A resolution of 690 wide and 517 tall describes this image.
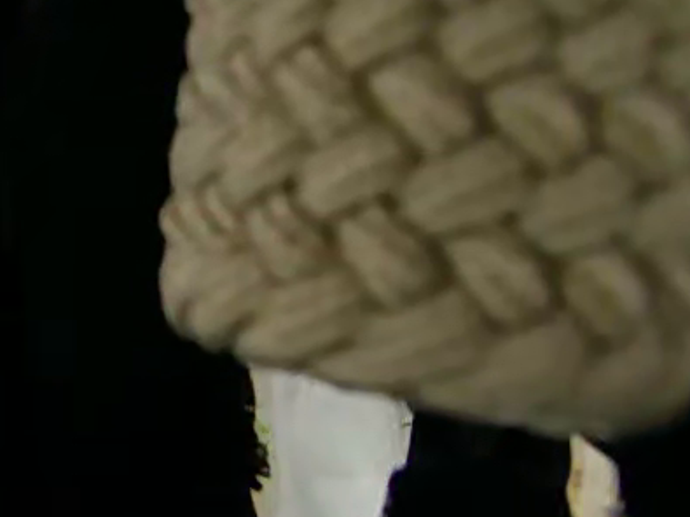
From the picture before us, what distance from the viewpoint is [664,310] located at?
0.196ft

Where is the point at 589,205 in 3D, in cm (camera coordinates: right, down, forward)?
(1.3, -0.3, 5.9)

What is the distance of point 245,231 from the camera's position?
62 millimetres

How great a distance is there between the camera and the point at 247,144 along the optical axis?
6.2 centimetres

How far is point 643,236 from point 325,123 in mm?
19

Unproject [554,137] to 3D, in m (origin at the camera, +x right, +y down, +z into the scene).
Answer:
(0.012, -0.007, 0.059)

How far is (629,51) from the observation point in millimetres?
60

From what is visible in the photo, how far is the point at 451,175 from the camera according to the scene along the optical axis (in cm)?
5.9

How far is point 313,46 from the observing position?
0.199ft

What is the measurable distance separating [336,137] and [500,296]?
13 millimetres

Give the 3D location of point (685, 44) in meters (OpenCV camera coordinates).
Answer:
(0.019, -0.013, 0.061)

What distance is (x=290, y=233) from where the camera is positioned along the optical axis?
0.200 feet

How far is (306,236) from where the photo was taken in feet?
0.20

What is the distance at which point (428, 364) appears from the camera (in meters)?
0.06
